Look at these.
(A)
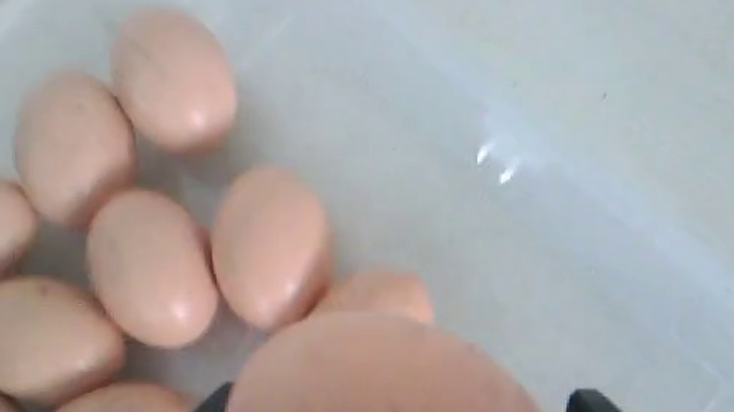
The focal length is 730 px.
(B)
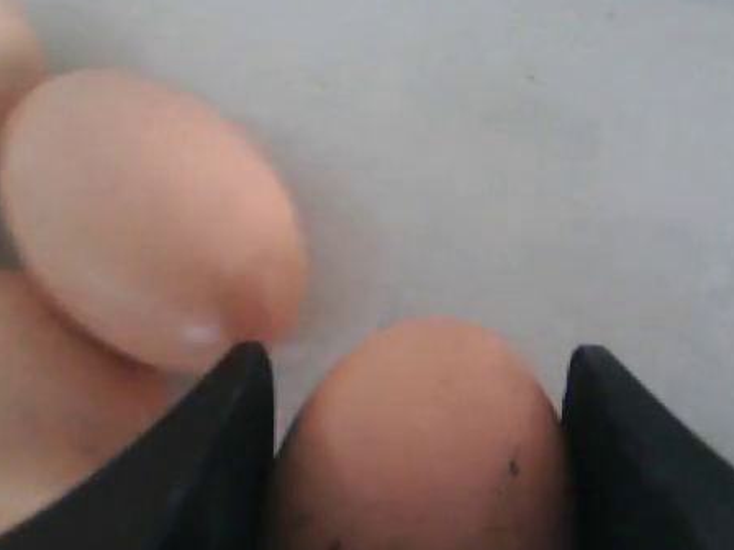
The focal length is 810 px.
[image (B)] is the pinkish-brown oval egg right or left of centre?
left
